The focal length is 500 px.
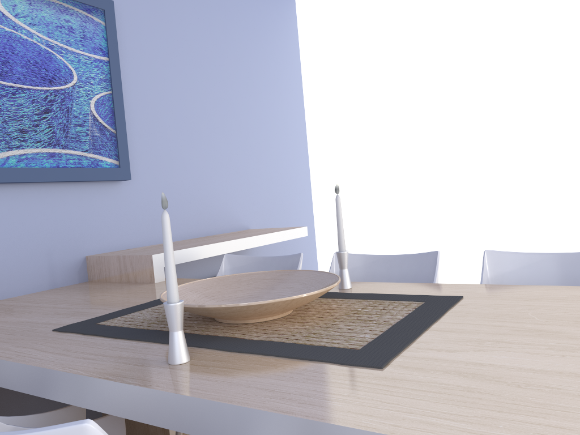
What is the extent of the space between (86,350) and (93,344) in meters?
0.05

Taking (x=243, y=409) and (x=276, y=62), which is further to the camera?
(x=276, y=62)

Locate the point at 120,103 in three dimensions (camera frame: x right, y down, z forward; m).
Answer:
(-0.85, -0.57, 2.52)

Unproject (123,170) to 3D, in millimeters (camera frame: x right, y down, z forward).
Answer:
(-834, -237, 2521)

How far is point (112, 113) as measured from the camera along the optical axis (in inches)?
98.0

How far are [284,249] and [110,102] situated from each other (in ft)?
5.87

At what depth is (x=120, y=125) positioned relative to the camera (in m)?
2.52

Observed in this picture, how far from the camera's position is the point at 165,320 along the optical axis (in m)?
1.41

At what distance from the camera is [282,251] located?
12.5 feet

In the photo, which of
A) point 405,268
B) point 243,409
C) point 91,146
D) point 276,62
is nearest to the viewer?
point 243,409

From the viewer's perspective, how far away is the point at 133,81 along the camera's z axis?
8.83 feet

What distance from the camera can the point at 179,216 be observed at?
2.93m

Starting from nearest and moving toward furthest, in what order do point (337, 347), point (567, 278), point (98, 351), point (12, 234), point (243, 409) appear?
point (243, 409), point (337, 347), point (98, 351), point (567, 278), point (12, 234)

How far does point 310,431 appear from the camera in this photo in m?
0.71

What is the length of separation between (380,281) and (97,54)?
172 cm

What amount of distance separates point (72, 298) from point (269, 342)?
115 cm

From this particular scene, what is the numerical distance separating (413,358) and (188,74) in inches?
100

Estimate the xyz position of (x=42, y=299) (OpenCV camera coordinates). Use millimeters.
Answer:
(-978, 323, 1982)

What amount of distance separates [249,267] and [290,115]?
6.42 ft

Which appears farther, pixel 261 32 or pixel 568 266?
pixel 261 32

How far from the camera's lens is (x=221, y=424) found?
80cm

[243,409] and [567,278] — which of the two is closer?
[243,409]

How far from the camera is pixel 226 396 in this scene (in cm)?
82
